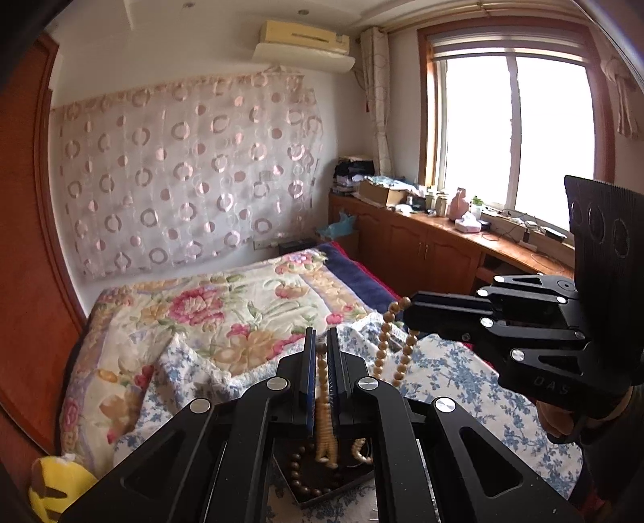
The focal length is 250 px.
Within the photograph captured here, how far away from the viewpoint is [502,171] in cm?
129.1

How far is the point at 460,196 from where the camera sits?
4.517 ft

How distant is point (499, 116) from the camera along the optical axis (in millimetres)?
1139

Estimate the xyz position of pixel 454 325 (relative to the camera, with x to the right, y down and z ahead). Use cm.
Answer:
(7.2, 2.8, 11.8)

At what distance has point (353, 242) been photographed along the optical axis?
200.5 cm

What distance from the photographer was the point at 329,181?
2208 millimetres

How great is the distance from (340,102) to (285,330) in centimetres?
207.8

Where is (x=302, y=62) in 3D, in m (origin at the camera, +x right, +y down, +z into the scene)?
(-0.157, -1.775, 1.504)

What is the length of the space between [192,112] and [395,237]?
179.9cm

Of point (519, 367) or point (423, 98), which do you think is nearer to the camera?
point (519, 367)

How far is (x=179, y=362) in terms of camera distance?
0.69 m

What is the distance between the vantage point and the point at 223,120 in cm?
152.2

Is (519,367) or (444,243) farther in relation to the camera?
(444,243)

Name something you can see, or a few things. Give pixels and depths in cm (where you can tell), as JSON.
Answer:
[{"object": "wooden counter", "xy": [443, 250], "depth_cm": 136.7}, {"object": "dark bead bracelet", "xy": [298, 480]}, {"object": "yellow plush toy", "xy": [52, 491]}, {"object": "pearl necklace", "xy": [322, 386]}, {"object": "floral quilt", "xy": [226, 314], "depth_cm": 99.7}, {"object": "black jewelry box", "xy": [322, 479], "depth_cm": 23.3}]

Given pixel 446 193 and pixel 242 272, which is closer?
pixel 242 272

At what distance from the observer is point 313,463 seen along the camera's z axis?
9.99 inches

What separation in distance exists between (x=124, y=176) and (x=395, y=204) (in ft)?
6.81

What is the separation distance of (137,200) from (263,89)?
1.31 meters
